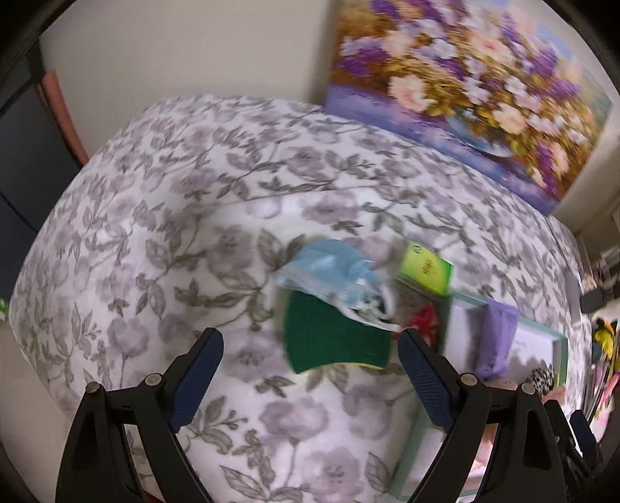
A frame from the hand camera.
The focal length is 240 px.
Input: For my depth test, please say which of the spot at (209, 171) and the spot at (346, 330) is the farther object.
Output: The spot at (209, 171) is further.
Input: Straight-line distance, the spot at (346, 330) to the spot at (267, 433) (m)?
Output: Best guess: 0.128 m.
Input: Distance of the spot at (450, 350) from the lens (m)?
Output: 0.224 m.
Input: Find the distance between the spot at (273, 211) and the camera. Give it in m.
Output: The depth is 0.285 m.
